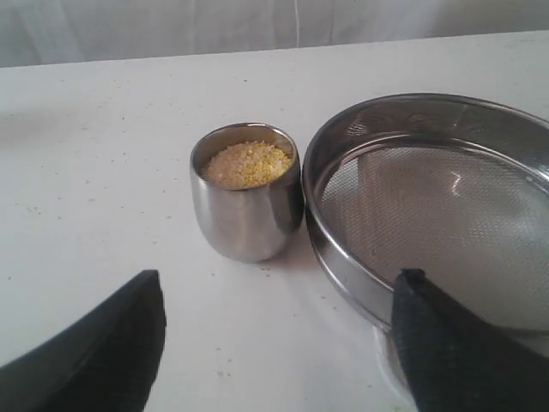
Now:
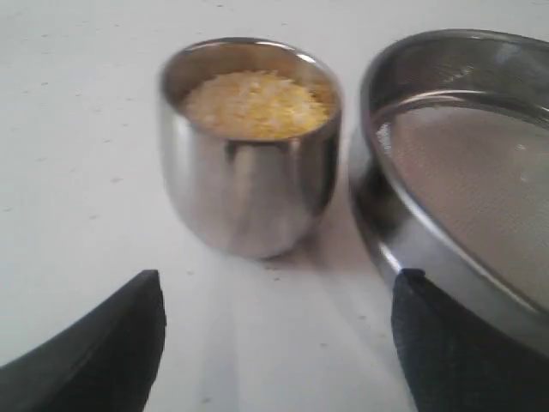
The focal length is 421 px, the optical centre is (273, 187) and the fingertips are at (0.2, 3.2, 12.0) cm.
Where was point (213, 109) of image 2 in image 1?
[223, 169]
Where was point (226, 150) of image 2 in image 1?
[226, 196]
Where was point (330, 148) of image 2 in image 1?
[292, 188]
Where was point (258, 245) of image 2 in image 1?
[252, 255]
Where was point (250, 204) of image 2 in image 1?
[244, 229]
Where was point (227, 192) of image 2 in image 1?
[230, 222]
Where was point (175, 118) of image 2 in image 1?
[198, 179]
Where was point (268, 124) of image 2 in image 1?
[255, 176]
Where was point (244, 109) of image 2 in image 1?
[242, 167]
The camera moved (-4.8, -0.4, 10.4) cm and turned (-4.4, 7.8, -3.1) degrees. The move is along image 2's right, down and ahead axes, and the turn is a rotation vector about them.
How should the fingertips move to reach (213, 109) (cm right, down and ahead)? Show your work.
Same point in image 1: (223, 169)
Lens distortion: small
Without the rotation = (223, 169) rotated by (4.4, -7.8, 3.1) degrees = (165, 131)
Disparity in x = 165 - 213 = -48 px
Pixels from centre = 165 - 273 = -108 px
Depth = (focal length · move right - pixels from centre · move ahead) / disparity = (421 · (-4.8) - (-108) · 10.4) / (-48) = (-2020.8 - (-1123.2)) / (-48) = -897.6 / (-48) = 18.7 cm
Right of the camera = (x - centre x) · depth / focal length = (213 - 273) · 18.7 / 421 = -2.7 cm
Down from the camera = (y - centre y) · depth / focal length = (109 - 187) · 18.7 / 421 = -3.5 cm
From the fingertips = (right, down, depth) - fingertips = (-2.7, -3.5, 18.7) - (0.2, 3.2, 12.0) = (-2.9, -6.7, 6.7) cm
Between the fingers? no
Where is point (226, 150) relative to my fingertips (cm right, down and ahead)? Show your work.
Same point in image 1: (226, 196)
Lens distortion: small
Without the rotation = (226, 196) rotated by (4.4, -7.8, 3.1) degrees = (167, 159)
Disparity in x = 167 - 226 = -59 px
Pixels from centre = 167 - 273 = -106 px
Depth = (focal length · move right - pixels from centre · move ahead) / disparity = (421 · (-4.8) - (-106) · 10.4) / (-59) = (-2020.8 - (-1102.4)) / (-59) = -918.4 / (-59) = 15.6 cm
Right of the camera = (x - centre x) · depth / focal length = (226 - 273) · 15.6 / 421 = -1.7 cm
Down from the camera = (y - centre y) · depth / focal length = (150 - 187) · 15.6 / 421 = -1.4 cm
From the fingertips = (right, down, depth) - fingertips = (-1.7, -1.4, 15.6) - (0.2, 3.2, 12.0) = (-1.9, -4.6, 3.6) cm
Between the fingers? no
